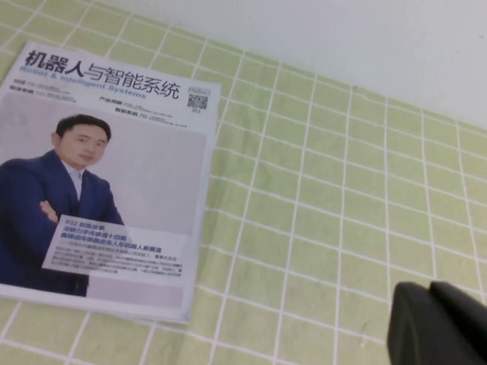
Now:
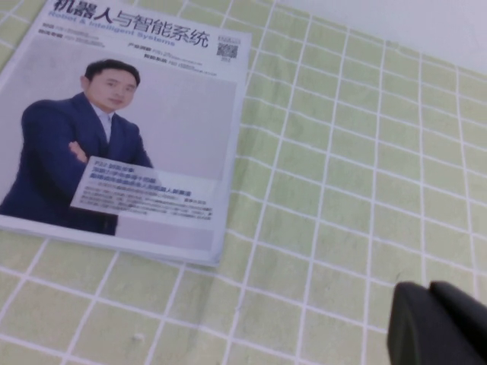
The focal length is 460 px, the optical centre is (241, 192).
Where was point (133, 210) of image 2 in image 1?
[104, 269]
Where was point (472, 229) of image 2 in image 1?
[437, 275]
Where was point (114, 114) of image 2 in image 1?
[85, 170]
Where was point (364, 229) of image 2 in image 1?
[332, 278]
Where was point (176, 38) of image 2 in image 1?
[147, 90]
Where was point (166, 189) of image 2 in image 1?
[136, 246]
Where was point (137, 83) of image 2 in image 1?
[108, 138]
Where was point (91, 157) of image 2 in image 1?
[62, 216]
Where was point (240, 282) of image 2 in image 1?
[211, 338]
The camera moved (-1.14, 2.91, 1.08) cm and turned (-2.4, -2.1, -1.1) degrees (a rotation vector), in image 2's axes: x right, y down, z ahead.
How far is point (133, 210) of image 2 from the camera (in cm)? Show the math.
Same point in image 1: (104, 269)
Lens distortion: small
Without the rotation = (104, 269) rotated by (2.4, 2.1, 1.1) degrees = (122, 246)
Shift in y = 246 − 210 = 36 px
Pixels from centre = 246 − 192 = 54 px
Depth = (focal length × move down − pixels from centre × move ahead) / shift = (460 × 2.91 − 54 × 1.08) / 36 = (1338.6 − 58.32) / 36 = 1280.28 / 36 = 35.6 cm
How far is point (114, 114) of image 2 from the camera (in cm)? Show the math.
Same point in image 1: (85, 170)
Lens distortion: small
Without the rotation = (85, 170) rotated by (2.4, 2.1, 1.1) degrees = (104, 148)
Shift in y = 148 − 114 = 34 px
Pixels from centre = 148 − 192 = -44 px
Depth = (focal length × move down − pixels from centre × move ahead) / shift = (460 × 2.91 − (-44) × 1.08) / 34 = (1338.6 − (-47.52)) / 34 = 1386.12 / 34 = 40.8 cm
